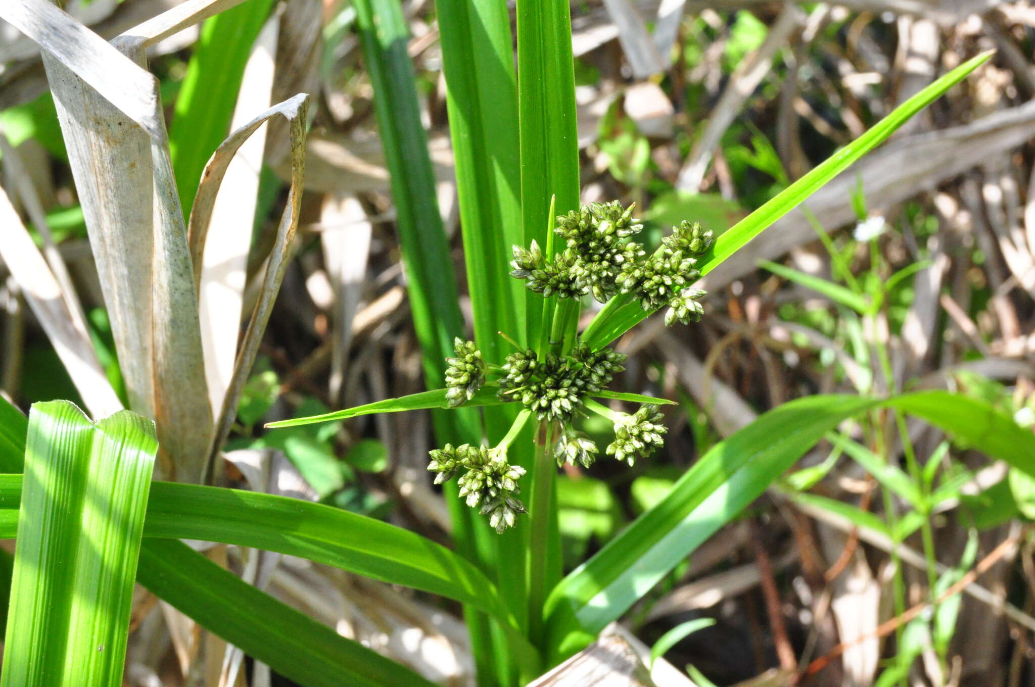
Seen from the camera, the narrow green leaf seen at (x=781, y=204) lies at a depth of 30.1 centimeters.
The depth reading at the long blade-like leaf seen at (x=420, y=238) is 41.9 centimeters.
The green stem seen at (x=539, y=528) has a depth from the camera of 33.6 centimeters.
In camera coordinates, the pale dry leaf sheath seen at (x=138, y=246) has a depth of 36.8 centimeters.
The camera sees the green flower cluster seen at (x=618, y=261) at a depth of 28.5 centimeters.
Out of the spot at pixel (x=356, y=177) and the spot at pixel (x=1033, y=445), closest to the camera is the spot at pixel (x=1033, y=445).
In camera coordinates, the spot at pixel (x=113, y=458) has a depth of 28.6 centimeters.
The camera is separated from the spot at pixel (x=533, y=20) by 31.8 centimeters.
